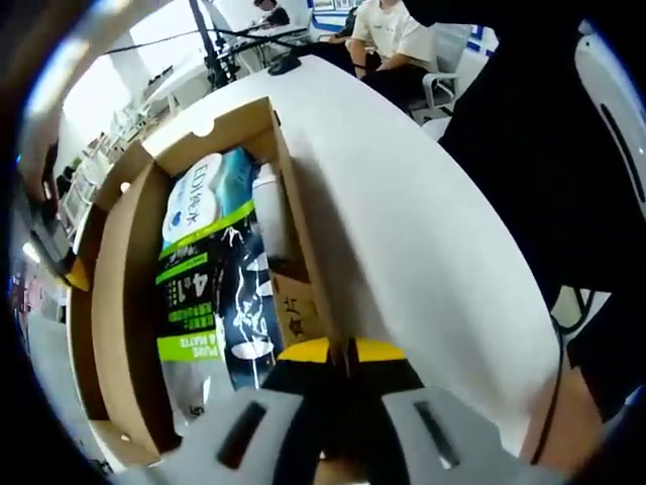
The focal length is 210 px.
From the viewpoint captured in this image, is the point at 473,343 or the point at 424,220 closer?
the point at 473,343

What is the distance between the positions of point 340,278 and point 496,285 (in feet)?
0.501

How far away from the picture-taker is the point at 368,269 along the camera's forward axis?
18.3 cm

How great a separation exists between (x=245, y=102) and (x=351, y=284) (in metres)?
0.428

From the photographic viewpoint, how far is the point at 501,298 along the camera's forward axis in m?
0.155

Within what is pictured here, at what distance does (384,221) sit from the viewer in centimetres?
19.9

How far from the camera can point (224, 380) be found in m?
0.100

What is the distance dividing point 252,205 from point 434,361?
0.188 meters

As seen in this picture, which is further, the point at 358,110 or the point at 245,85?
the point at 245,85

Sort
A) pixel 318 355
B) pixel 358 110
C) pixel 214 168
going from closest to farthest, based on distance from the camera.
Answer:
pixel 318 355, pixel 214 168, pixel 358 110

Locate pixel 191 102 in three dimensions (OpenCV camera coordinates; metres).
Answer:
(-1.606, -1.576, 1.516)

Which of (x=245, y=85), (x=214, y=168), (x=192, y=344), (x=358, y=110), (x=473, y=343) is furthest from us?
(x=245, y=85)

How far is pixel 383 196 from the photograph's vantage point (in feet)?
0.692

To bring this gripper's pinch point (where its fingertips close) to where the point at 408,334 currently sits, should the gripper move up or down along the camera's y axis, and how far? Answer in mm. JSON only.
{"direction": "down", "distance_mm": 23}

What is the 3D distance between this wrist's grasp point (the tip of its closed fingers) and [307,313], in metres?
0.018

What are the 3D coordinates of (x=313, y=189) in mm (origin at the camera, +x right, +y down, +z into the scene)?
(-25, -60, 223)

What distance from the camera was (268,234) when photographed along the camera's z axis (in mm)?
176

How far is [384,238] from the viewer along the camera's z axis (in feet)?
0.631

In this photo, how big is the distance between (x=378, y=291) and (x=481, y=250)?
0.379ft

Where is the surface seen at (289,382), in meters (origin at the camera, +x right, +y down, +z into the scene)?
(-0.018, 0.053, 0.068)

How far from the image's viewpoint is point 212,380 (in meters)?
0.101

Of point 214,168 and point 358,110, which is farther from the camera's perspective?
point 358,110

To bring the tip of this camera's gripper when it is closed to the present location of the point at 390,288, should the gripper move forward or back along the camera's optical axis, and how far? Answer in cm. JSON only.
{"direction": "forward", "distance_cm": 5.0}

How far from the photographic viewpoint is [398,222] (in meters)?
0.197

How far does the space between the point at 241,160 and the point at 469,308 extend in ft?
0.897

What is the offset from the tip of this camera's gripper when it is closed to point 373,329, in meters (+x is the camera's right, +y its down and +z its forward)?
(0.033, 0.018, 0.038)

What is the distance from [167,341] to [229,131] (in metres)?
0.213
